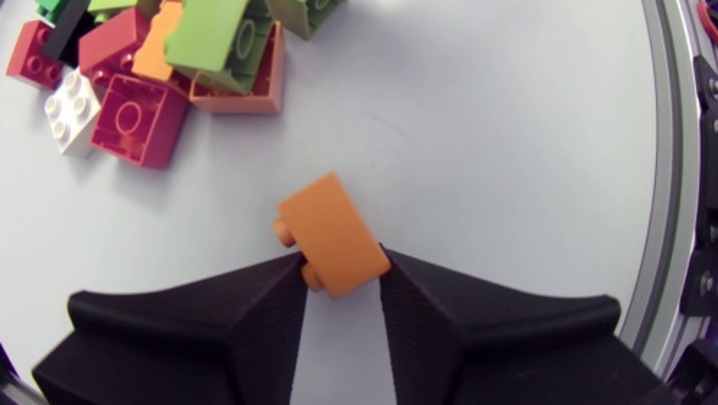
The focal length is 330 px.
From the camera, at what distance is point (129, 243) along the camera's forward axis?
4.79 inches

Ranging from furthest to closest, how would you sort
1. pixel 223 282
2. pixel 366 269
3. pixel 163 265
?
pixel 163 265, pixel 366 269, pixel 223 282

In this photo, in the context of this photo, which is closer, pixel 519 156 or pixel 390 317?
pixel 390 317

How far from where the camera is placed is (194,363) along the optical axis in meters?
0.04

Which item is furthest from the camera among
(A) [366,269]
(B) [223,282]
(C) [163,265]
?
(C) [163,265]

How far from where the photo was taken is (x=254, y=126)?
12.6 centimetres

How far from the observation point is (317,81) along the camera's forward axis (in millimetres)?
128

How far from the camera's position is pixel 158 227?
12.3 cm

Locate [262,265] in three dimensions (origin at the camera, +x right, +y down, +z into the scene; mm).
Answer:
(-25, 17, 81)

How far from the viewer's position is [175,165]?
12.3 cm

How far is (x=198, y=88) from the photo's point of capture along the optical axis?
0.343ft

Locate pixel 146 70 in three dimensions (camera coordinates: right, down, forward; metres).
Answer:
(-0.076, -0.046, 0.092)

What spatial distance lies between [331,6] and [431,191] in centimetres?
9.1

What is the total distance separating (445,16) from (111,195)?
17.9cm

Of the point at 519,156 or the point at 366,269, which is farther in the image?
the point at 519,156

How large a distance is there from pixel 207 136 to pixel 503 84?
13.4cm

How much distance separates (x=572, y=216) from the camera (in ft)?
0.46

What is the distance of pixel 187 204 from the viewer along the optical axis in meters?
0.12

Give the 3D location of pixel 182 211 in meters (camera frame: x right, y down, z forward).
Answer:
(-0.074, 0.005, 0.124)

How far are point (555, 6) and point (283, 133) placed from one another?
167mm

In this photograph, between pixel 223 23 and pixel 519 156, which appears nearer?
pixel 223 23

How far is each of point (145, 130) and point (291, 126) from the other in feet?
0.20

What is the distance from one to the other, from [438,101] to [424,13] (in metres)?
0.04
